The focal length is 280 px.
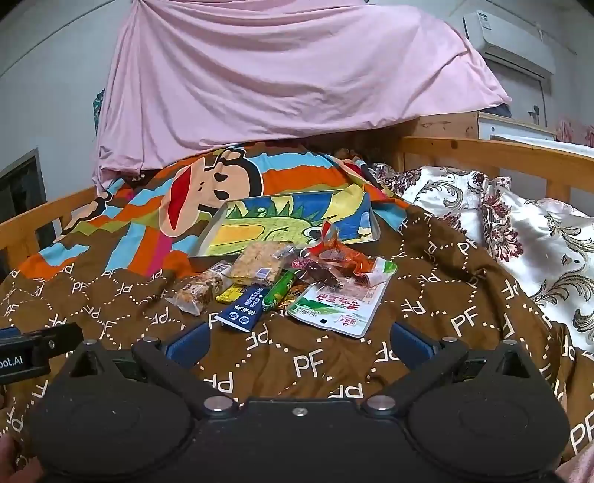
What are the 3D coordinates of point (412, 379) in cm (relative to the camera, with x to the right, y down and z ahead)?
(3.0, 3.3, 6.4)

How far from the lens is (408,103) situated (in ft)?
2.366

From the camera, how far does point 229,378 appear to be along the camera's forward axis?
0.815 ft

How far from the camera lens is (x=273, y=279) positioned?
380mm

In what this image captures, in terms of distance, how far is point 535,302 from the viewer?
0.780 feet

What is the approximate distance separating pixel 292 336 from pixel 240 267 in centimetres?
16.4

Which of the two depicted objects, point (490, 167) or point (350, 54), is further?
point (350, 54)

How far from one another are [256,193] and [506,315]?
2.113ft

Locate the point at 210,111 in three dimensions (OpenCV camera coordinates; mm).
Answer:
(-323, -522, 867)

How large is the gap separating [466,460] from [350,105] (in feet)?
2.979

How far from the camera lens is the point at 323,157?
0.807 m

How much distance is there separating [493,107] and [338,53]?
21.11 inches

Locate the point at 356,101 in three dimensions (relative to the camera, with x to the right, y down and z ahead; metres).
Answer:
(0.177, -0.485, 0.765)

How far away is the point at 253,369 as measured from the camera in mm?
257

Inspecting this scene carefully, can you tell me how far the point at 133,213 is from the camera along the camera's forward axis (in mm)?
650

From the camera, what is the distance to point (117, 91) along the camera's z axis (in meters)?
0.802

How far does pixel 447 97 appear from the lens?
0.679 meters

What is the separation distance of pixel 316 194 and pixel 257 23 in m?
0.725

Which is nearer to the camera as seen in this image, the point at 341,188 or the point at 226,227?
the point at 226,227

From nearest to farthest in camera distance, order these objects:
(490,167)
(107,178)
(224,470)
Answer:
(224,470) → (490,167) → (107,178)

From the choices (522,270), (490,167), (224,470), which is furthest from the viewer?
(490,167)

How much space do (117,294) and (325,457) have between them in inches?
17.62

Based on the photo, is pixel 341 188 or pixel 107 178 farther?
pixel 107 178
